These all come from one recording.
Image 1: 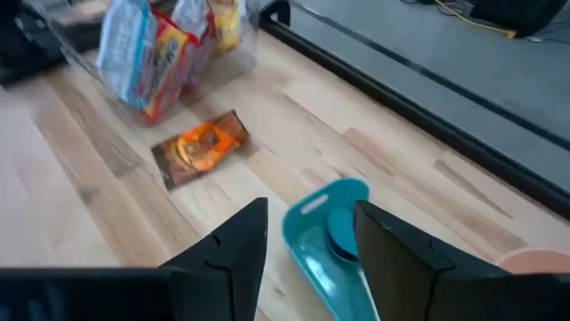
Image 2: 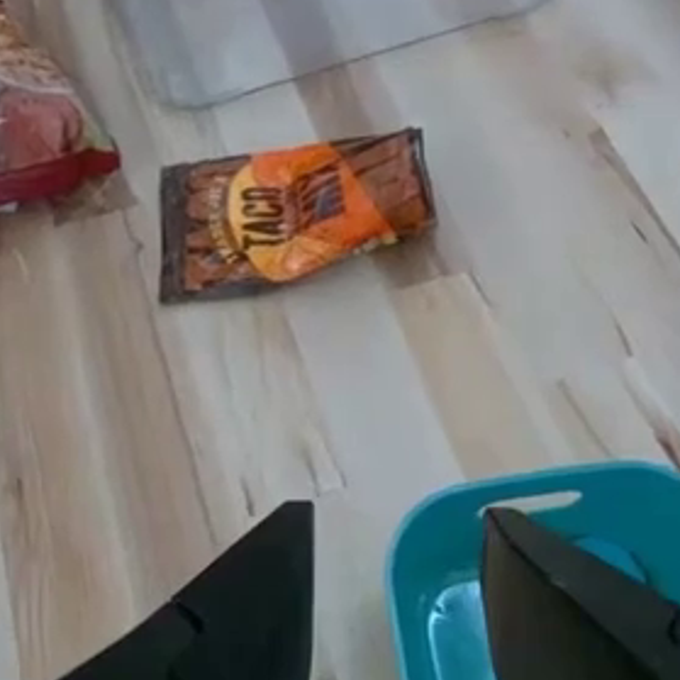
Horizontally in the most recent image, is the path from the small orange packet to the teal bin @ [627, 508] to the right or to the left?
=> right
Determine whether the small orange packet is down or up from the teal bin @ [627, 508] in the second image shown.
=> up
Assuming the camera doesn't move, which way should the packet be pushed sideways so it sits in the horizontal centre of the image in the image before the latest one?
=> right
